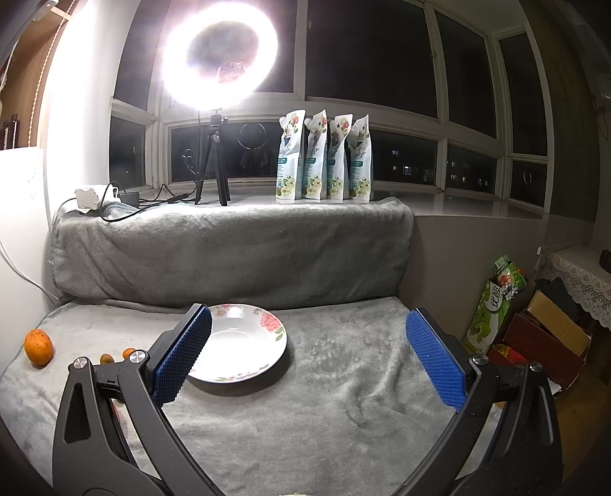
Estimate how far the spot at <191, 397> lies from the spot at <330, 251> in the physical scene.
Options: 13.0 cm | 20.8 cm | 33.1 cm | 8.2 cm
33.1 cm

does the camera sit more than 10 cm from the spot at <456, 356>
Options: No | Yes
No

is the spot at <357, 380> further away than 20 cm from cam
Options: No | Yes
Yes

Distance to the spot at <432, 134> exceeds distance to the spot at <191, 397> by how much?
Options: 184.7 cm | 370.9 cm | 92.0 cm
92.0 cm

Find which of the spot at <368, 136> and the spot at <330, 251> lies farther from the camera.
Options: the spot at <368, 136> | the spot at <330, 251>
the spot at <368, 136>

